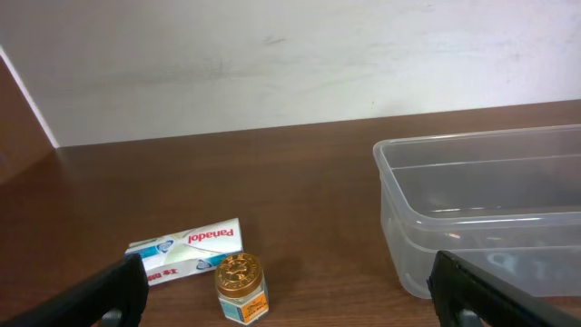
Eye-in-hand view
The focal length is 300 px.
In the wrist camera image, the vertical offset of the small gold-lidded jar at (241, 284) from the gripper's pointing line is 117 mm down.
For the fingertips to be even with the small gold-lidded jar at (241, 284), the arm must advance 97 mm.
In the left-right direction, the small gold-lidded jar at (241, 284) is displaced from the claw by 40 mm to the left.
